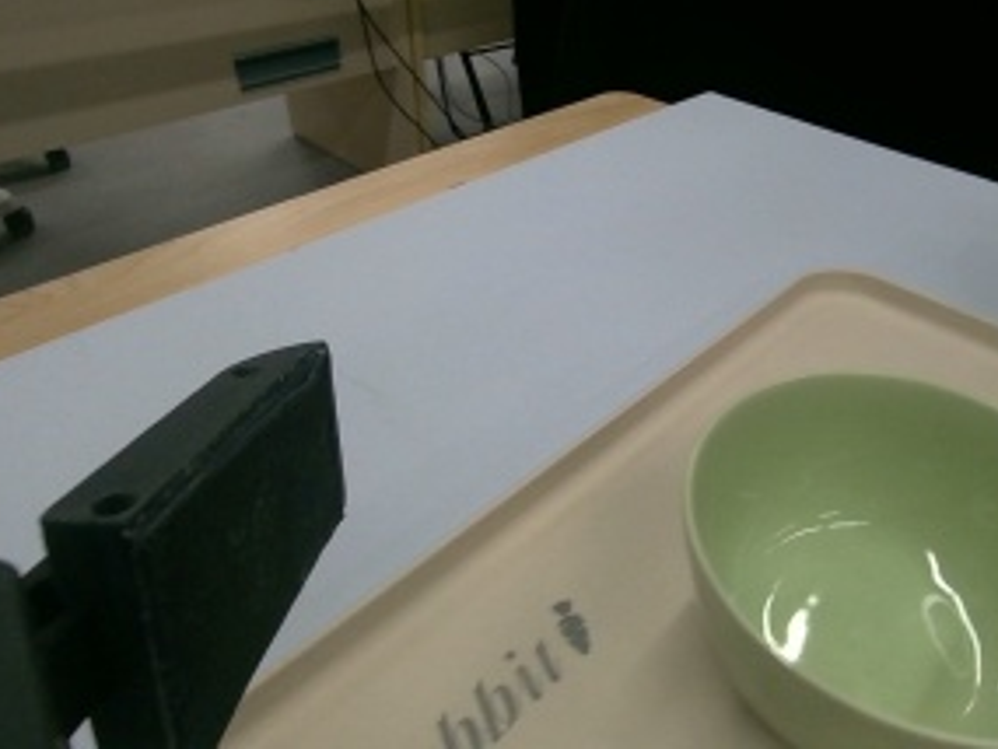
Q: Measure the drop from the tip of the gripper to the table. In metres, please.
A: About 0.143 m.
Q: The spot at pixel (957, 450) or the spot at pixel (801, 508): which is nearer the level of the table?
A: The spot at pixel (801, 508).
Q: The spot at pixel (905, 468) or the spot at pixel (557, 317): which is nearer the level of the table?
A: The spot at pixel (557, 317).
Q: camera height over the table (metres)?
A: About 0.215 m.
